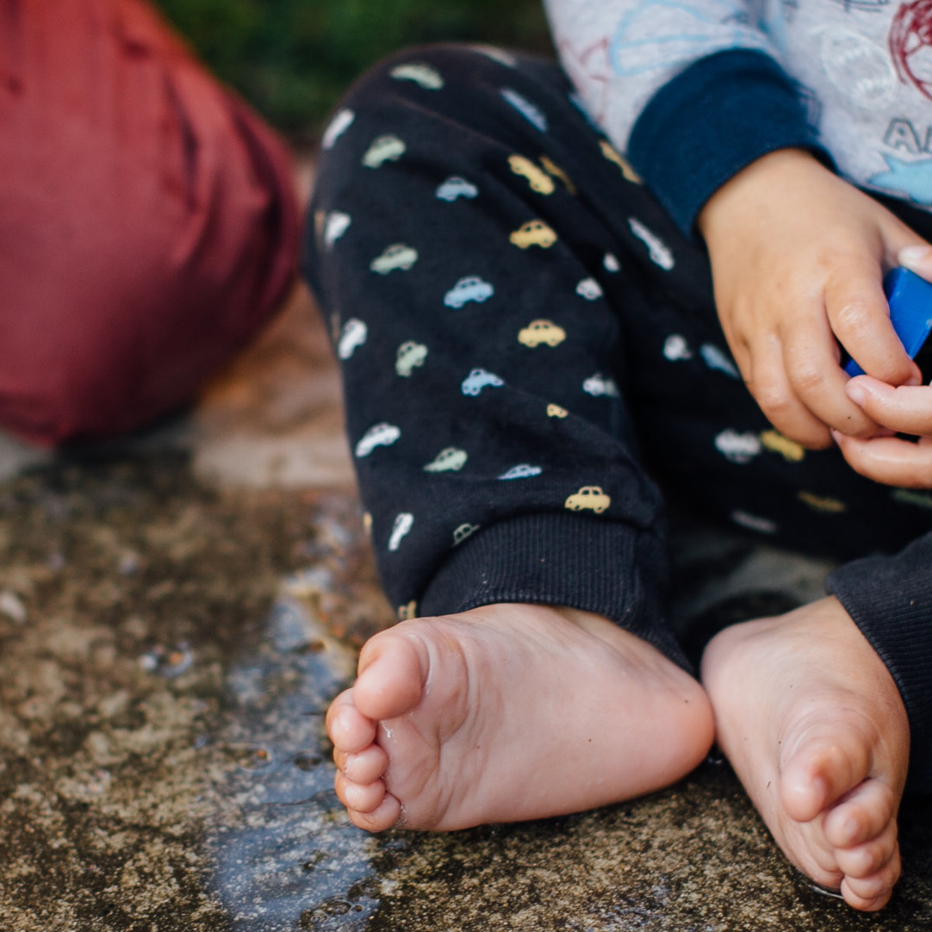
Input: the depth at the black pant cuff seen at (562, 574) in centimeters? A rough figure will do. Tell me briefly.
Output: 59 centimetres.
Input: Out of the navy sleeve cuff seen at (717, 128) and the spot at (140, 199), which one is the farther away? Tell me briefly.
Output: That's the spot at (140, 199).
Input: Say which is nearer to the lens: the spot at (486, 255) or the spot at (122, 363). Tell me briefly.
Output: The spot at (486, 255).
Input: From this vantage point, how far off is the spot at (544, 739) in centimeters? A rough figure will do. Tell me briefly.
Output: The depth is 56 centimetres.
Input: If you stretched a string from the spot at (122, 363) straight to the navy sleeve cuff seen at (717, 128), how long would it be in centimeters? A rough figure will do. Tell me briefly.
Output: About 27 centimetres.
